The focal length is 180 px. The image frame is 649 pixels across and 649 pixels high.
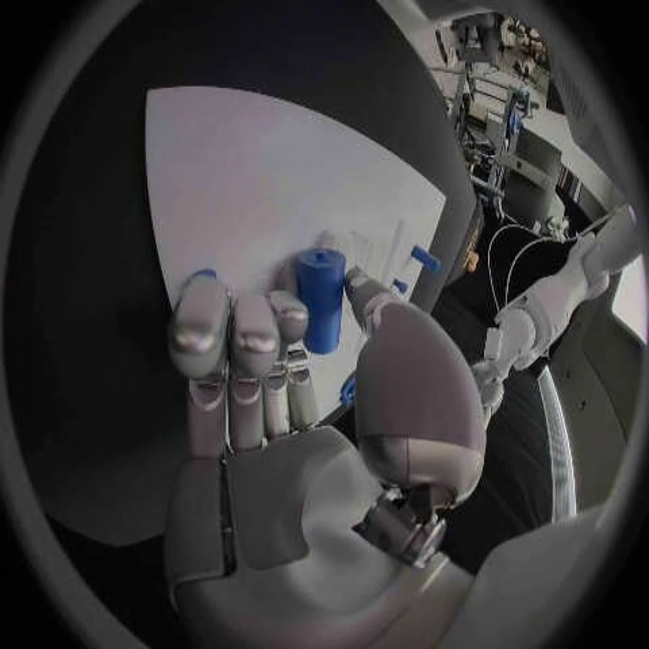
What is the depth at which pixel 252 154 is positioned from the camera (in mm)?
75

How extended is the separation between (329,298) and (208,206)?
8.7 centimetres

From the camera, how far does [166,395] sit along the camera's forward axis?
0.106 m

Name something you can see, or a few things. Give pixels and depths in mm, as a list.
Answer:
- blue cylinder [321, 299]: 125 mm

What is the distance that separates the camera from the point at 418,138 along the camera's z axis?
0.462 feet

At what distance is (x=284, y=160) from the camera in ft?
0.285

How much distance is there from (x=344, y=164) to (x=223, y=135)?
0.082 meters

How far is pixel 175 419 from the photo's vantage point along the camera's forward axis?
0.390 feet

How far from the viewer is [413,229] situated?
21.6 cm

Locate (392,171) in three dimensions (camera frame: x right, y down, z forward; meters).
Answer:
(0.069, -0.116, 0.141)

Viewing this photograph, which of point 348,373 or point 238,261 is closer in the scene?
point 238,261

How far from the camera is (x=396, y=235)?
0.196 m

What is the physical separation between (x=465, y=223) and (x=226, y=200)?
0.687m

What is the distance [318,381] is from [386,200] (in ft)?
0.662

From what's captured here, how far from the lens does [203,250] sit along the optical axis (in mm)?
84

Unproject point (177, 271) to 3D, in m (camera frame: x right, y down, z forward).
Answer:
(-0.076, -0.023, 0.079)

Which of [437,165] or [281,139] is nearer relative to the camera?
[281,139]

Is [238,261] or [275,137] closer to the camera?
[275,137]
